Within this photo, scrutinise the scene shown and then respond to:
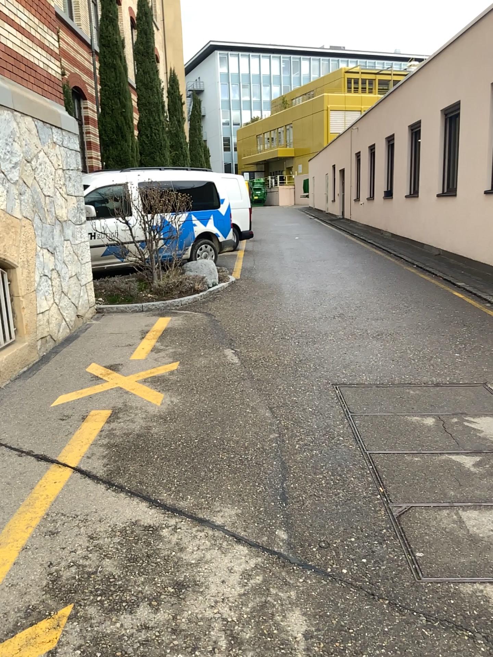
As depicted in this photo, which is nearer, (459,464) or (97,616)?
(97,616)

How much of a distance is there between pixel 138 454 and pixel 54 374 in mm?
1762

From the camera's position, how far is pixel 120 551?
7.71 ft

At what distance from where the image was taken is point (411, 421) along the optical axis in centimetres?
367

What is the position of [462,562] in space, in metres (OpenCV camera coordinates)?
(0.90, 1.00, 2.28)

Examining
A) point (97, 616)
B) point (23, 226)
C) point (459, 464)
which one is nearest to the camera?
point (97, 616)

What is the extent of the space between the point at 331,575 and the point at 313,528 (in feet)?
1.03

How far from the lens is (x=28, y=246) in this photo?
4.84 meters

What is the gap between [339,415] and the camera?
3.79m

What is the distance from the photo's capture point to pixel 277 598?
2.09 meters

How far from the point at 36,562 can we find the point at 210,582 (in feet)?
2.43

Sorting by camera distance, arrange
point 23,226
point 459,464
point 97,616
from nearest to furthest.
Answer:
1. point 97,616
2. point 459,464
3. point 23,226

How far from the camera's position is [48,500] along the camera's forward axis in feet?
9.04

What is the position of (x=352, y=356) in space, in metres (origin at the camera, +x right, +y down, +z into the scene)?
(0.97, 0.32, 5.00)

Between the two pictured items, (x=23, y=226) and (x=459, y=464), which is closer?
(x=459, y=464)

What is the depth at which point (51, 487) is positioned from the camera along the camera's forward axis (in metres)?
2.87

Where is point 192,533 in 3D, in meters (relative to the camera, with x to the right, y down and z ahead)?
(-0.24, 0.96, 2.48)

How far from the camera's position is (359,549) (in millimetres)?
2375

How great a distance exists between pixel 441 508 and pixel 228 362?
8.48ft

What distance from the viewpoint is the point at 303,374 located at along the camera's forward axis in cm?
457

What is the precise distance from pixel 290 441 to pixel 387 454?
1.93 feet

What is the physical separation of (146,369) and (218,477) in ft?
6.35
